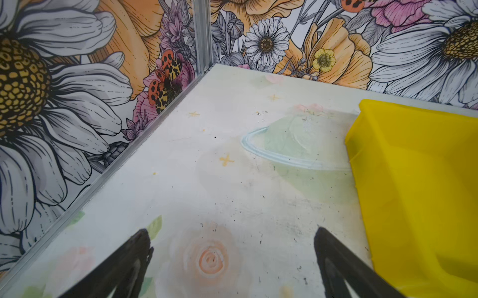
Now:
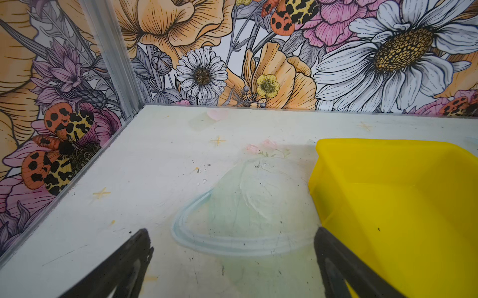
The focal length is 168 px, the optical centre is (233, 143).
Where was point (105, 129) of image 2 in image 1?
[186, 77]
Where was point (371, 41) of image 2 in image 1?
[444, 25]
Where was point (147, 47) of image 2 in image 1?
[226, 13]
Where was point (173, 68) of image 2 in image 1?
[243, 35]
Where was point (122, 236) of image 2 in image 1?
[210, 138]
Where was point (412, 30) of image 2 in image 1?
out of view
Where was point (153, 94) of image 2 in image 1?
[221, 56]
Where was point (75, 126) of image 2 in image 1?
[173, 69]
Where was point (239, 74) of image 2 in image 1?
[299, 46]
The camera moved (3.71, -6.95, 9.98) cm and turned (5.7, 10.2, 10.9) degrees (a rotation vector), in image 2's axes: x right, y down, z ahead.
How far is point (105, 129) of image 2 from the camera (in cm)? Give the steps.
Same point in image 1: (186, 77)
Lens distortion: small
Corrected for the turn = (186, 77) rotated by (-5.7, -10.2, -10.9) degrees = (143, 105)
Disparity in x = 143 - 105 = 38 px
Pixels from centre = 143 - 233 = -90 px
Depth = (focal length * move right - pixels from centre * move ahead) / disparity = (168 * 3.71 - (-90) * 9.98) / 38 = (623.28 - (-898.2)) / 38 = 1521.48 / 38 = 40.0 cm
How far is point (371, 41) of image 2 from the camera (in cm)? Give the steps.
Same point in image 1: (444, 25)
Lens distortion: small, but non-square pixels can throw off triangulation
Depth ≈ 36.2 cm
